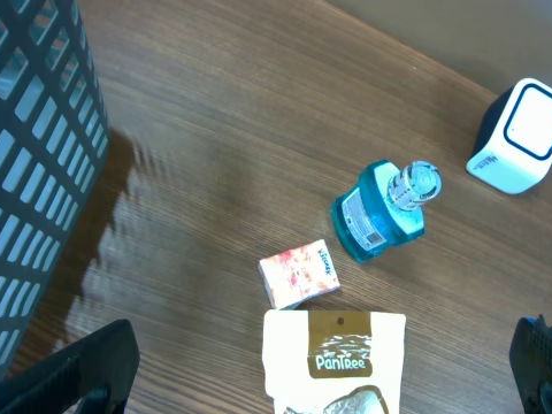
Prompt: Give me the fingertip distance to the blue mouthwash bottle near (375, 212). (in mm) Answer in a sentence.
Response: I estimate 235 millimeters.

